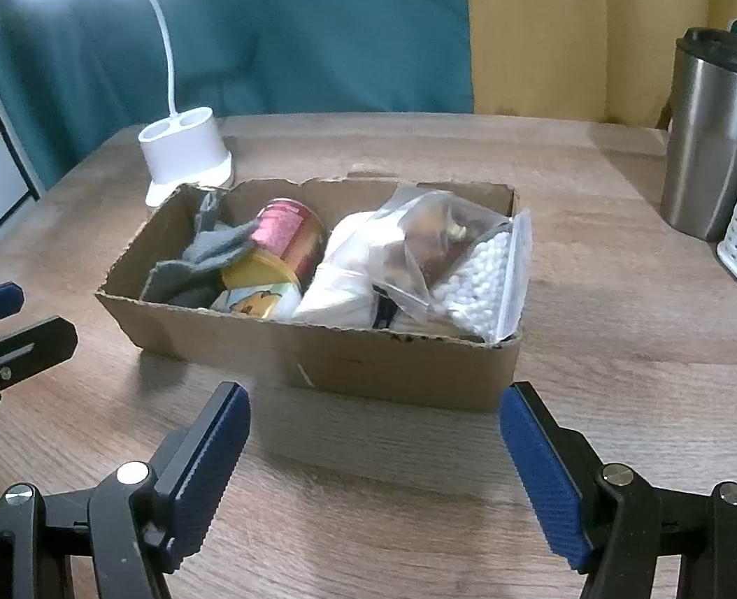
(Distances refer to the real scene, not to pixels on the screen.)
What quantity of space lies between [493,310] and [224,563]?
185mm

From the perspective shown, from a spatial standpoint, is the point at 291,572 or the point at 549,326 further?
the point at 549,326

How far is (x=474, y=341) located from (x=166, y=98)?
24.65 inches

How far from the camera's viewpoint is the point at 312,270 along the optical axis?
0.28 m

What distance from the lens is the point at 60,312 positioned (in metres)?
0.33

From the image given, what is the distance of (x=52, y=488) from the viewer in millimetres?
215

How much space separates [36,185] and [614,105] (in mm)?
860

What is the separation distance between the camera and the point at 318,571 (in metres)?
0.18

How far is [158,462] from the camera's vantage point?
7.8 centimetres

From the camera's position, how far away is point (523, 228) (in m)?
0.22

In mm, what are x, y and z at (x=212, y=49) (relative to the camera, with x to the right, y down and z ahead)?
(-217, -340, 493)

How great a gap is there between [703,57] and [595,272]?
0.594ft

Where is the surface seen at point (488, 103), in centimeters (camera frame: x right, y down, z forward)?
(14.6, -23.5, 46.9)

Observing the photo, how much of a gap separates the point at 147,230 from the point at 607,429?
326 mm

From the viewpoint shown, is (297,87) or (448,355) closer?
(448,355)

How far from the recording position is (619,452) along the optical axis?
0.19 meters

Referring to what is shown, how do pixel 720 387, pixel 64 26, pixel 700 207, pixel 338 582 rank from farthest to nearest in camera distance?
1. pixel 64 26
2. pixel 700 207
3. pixel 720 387
4. pixel 338 582

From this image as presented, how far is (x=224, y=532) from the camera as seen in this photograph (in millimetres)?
196

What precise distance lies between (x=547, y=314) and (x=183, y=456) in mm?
241

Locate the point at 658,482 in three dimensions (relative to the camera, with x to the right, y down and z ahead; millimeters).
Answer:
(151, 99, 174)

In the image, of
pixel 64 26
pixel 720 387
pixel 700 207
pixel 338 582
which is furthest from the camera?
pixel 64 26

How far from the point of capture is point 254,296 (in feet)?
0.84

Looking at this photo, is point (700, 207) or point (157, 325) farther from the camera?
point (700, 207)
